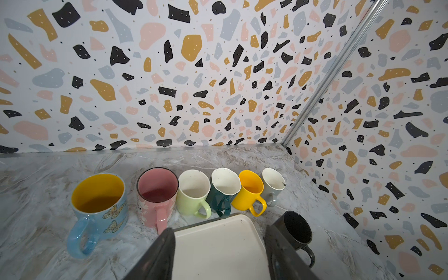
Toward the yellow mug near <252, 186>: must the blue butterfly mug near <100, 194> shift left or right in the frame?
right

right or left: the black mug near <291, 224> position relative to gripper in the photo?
right

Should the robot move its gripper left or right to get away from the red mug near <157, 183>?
right

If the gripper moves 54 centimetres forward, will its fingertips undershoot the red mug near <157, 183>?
no

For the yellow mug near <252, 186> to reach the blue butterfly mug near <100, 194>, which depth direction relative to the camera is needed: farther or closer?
closer

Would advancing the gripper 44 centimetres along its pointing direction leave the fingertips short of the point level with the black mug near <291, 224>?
no

